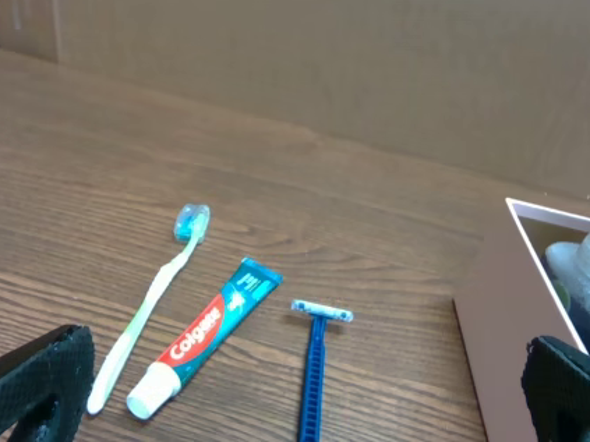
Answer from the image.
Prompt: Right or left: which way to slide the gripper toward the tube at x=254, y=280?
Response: left

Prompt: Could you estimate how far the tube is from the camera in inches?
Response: around 13.3 in

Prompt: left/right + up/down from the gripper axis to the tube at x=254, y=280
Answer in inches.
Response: left 1.5 in, then down 5.3 in

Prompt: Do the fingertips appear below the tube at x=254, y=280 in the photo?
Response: yes

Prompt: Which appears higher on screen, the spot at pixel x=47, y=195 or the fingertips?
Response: the spot at pixel x=47, y=195

